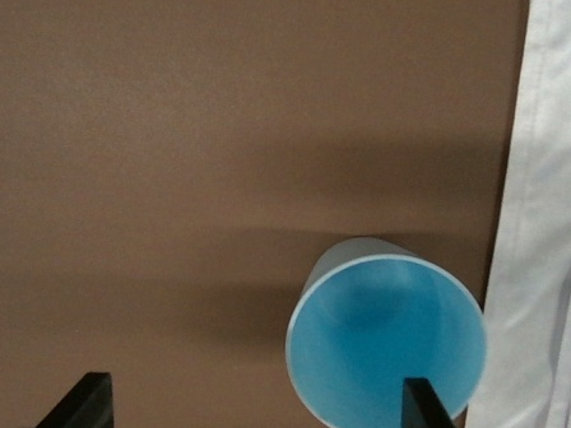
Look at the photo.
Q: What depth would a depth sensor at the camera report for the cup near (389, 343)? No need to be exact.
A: 10 in
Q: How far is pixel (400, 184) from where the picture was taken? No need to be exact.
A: 10 in
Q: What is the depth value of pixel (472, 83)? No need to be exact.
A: 10 in
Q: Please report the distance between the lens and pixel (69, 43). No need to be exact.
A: 10 in
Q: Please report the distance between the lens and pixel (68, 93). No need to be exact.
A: 10 in
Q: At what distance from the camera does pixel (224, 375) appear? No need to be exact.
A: 11 in
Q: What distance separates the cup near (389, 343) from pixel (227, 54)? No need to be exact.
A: 7 in
